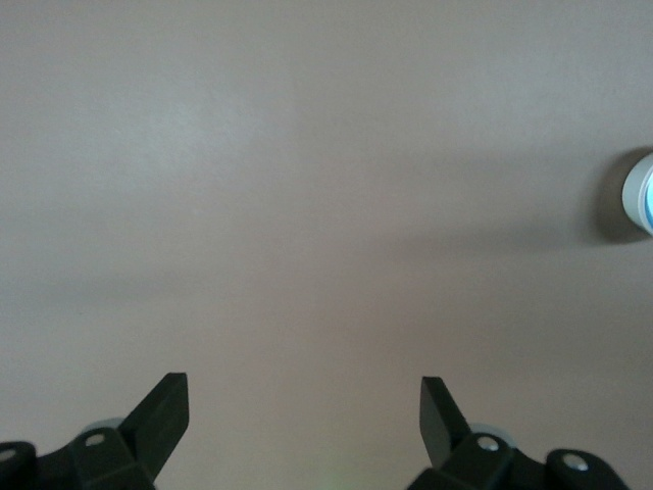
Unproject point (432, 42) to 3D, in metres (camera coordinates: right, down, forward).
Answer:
(0.119, -0.240, 0.456)

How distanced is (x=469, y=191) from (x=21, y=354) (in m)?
0.666

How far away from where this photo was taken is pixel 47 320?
0.554m

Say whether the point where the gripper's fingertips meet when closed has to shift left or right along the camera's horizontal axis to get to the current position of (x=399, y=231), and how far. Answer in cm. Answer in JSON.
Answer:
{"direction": "right", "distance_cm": 10.0}

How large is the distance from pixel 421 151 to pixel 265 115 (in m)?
0.196

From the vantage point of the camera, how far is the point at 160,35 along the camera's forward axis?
0.460 meters

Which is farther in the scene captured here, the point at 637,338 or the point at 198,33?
the point at 637,338

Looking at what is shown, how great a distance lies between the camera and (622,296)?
525 mm

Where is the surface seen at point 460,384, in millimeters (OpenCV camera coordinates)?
(187, 193, 562)

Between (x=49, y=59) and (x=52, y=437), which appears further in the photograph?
(x=52, y=437)

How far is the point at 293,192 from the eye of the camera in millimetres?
502

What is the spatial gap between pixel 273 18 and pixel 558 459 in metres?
0.493

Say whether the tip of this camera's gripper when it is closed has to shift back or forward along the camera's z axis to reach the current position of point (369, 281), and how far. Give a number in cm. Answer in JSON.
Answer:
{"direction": "forward", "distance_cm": 36.4}

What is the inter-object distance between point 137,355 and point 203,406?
12.2 centimetres

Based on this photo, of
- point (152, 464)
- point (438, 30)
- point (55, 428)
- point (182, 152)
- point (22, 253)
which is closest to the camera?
point (152, 464)

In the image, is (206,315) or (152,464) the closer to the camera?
(152,464)

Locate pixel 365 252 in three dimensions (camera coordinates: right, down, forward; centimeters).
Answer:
(4.7, 0.4, 51.9)

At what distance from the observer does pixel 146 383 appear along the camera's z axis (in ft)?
1.888

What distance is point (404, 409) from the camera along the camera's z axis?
0.574 m

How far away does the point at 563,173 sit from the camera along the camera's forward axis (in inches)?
19.22

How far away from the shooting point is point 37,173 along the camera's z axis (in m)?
0.503

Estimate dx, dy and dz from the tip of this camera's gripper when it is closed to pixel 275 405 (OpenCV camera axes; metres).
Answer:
(-0.069, 0.167, 0.415)

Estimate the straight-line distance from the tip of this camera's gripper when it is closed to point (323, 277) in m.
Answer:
0.365

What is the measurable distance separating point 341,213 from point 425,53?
213 millimetres

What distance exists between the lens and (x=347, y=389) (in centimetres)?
56.9

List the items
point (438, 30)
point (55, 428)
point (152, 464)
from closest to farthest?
point (152, 464)
point (438, 30)
point (55, 428)

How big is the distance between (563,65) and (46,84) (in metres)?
0.619
